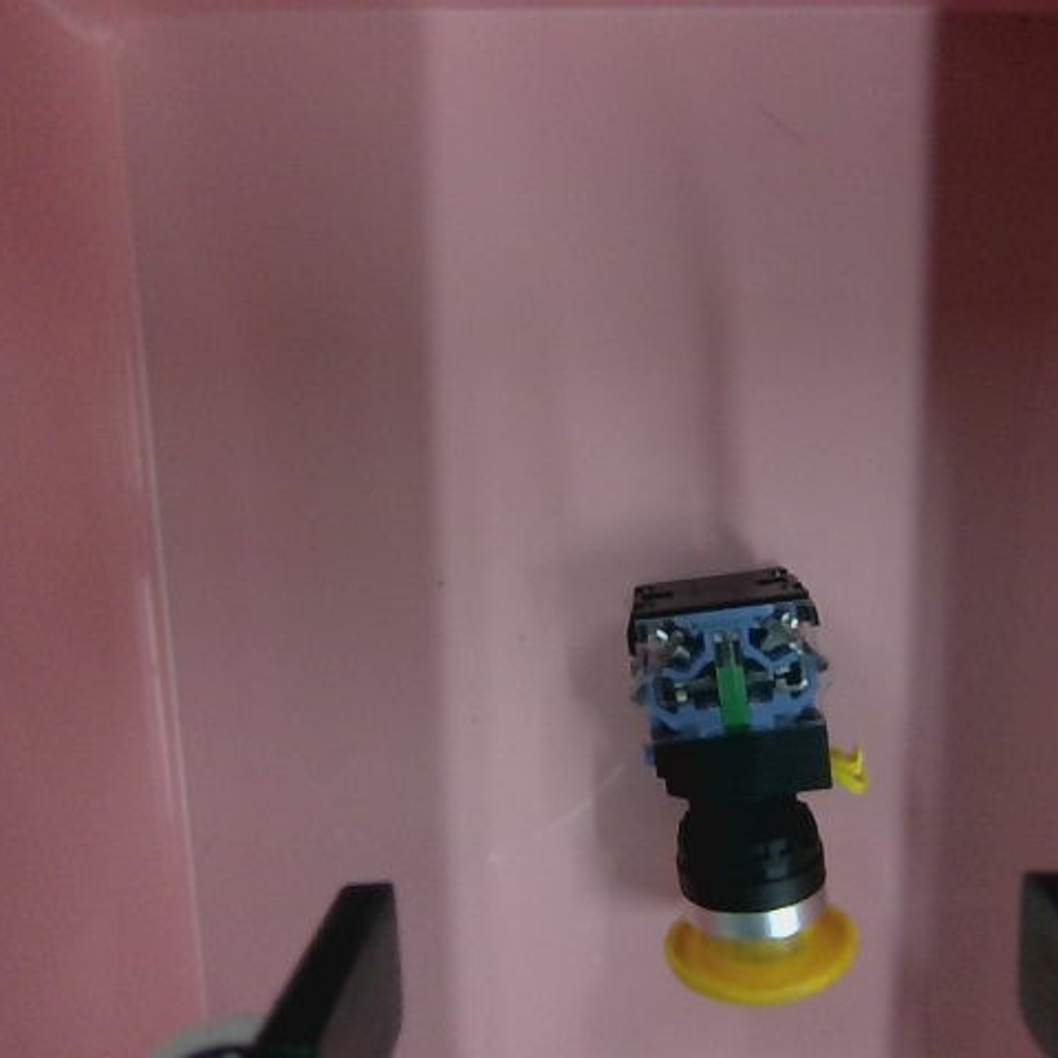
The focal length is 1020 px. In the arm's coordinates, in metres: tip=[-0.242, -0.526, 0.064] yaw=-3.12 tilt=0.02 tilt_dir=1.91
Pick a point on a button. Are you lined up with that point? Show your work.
Button: at (730, 774)
Spot straight below the gripper: (689, 816)
Offset right in the image ≈ 0.007 m
Offset up in the image ≈ 0.010 m
Image right, in the arm's axes = (cos(yaw), sin(yaw)) = (cos(-3.12), sin(-3.12)) = (-1.000, -0.022)
Image up, in the arm's axes = (-sin(yaw), cos(yaw)) = (0.022, -1.000)
Move = offset right × image right + offset up × image up = 0.007 × (-1.000, -0.022) + 0.010 × (0.022, -1.000) = (-0.007, -0.010) m
Target = tip + move = (-0.242, -0.526) + (-0.007, -0.010) = (-0.249, -0.536) m
Distance to move = √((-0.007)² + (-0.010)²) = 0.012 m
Lined up (within 0.02 m)? 0.012 < 0.02, so yes
